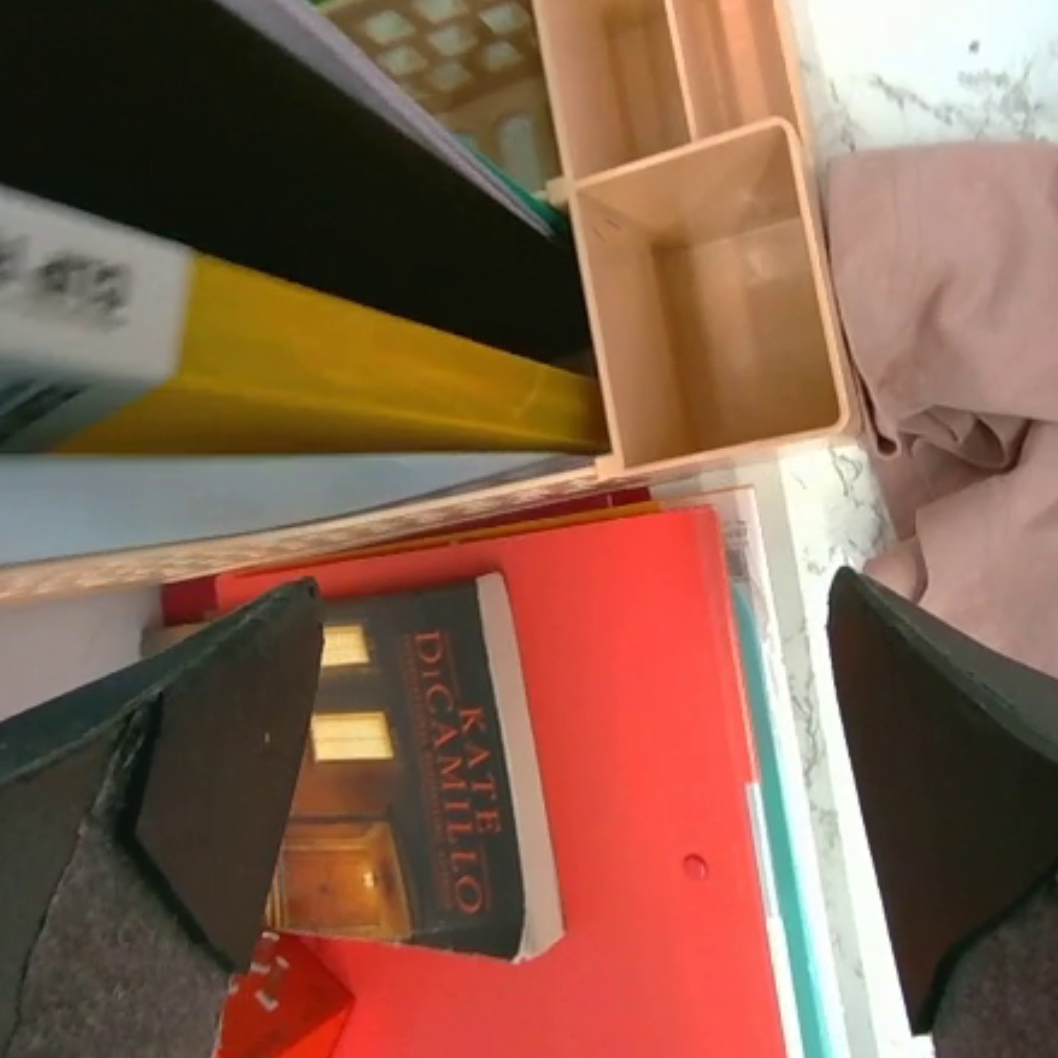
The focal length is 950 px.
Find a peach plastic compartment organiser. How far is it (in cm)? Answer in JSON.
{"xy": [704, 275], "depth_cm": 33.8}
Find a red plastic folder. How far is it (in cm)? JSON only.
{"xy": [620, 601], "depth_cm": 30.9}
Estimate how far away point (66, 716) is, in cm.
9.0
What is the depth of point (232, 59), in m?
0.15
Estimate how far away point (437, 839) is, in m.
0.34
